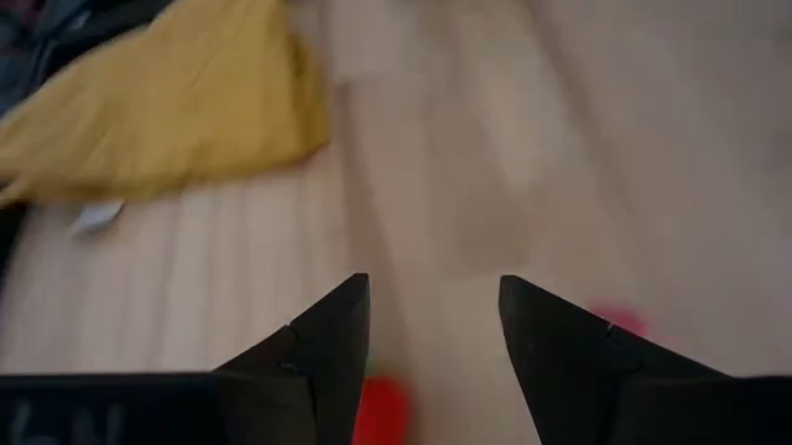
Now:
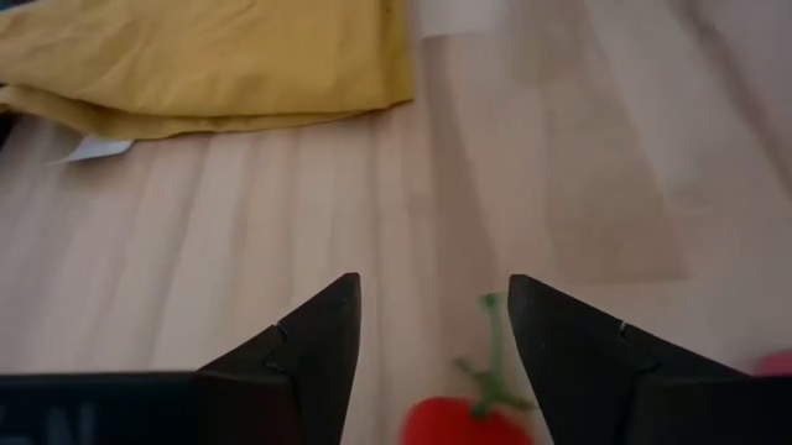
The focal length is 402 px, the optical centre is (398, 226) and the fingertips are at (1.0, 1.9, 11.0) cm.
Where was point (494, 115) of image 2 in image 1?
[392, 147]
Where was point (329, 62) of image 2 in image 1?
[257, 124]
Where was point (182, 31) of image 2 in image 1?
[145, 110]
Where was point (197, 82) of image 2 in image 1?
[162, 153]
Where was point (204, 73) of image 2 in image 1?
[166, 145]
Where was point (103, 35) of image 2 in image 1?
[82, 125]
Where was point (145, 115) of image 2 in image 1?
[127, 187]
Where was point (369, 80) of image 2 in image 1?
[289, 135]
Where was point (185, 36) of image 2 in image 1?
[147, 114]
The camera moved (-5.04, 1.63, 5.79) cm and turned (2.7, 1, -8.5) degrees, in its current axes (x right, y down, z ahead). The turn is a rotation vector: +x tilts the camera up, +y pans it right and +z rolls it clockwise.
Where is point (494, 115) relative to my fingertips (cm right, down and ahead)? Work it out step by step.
Same point in image 1: (392, 147)
Lens distortion: small
Corrected for the turn = (392, 147) rotated by (-2.7, -1, 8.5) degrees = (395, 166)
Shift in x = 395 − 494 = -99 px
Pixels from centre = 395 − 398 = -3 px
Depth = (focal length × move right − pixels from centre × move ahead) ÷ shift = (402 × (-5.04) − (-3) × 5.79) ÷ (-99) = (-2026.08 − (-17.37)) ÷ (-99) = -2008.71 ÷ (-99) = 20.3 cm
Right of the camera = (x − centre x) × depth ÷ focal length = (494 − 398) × 20.3 ÷ 402 = 4.8 cm
Down from the camera = (y − centre y) × depth ÷ focal length = (115 − 226) × 20.3 ÷ 402 = -5.6 cm
Offset = (right, down, depth) − fingertips = (4.8, -5.6, 20.3) − (1.0, 1.9, 11.0) = (3.8, -7.5, 9.3) cm
Would closing now pinch that exact spot? no
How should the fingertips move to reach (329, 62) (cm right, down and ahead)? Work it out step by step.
Same point in image 1: (257, 124)
Lens distortion: small
Corrected for the turn = (257, 124) rotated by (-2.7, -1, 8.5) degrees = (266, 123)
Shift in x = 266 − 329 = -63 px
Pixels from centre = 266 − 398 = -132 px
Depth = (focal length × move right − pixels from centre × move ahead) ÷ shift = (402 × (-5.04) − (-132) × 5.79) ÷ (-63) = (-2026.08 − (-764.28)) ÷ (-63) = -1261.8 ÷ (-63) = 20.0 cm
Right of the camera = (x − centre x) × depth ÷ focal length = (329 − 398) × 20.0 ÷ 402 = -3.4 cm
Down from the camera = (y − centre y) × depth ÷ focal length = (62 − 226) × 20.0 ÷ 402 = -8.2 cm
Offset = (right, down, depth) − fingertips = (-3.4, -8.2, 20.0) − (1.0, 1.9, 11.0) = (-4.4, -10.1, 9.0) cm
Would closing now pinch that exact spot? no
